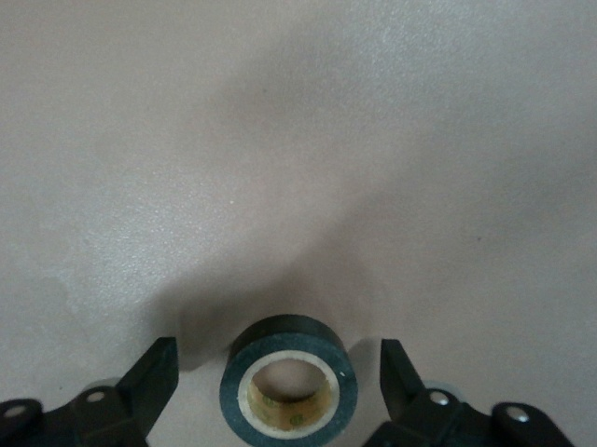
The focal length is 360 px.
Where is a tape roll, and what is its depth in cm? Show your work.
Pixel: (310, 421)
Endpoints: (222, 380), (355, 380)
Size in pixels = 355 - 222 = 133 px
Real size ≈ 5.1 cm
Distance = focal length × real size / size in pixels = 360 × 5.1 / 133 = 13.8 cm
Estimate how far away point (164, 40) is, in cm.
13.4
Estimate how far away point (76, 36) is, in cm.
13.2
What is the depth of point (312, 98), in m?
0.140
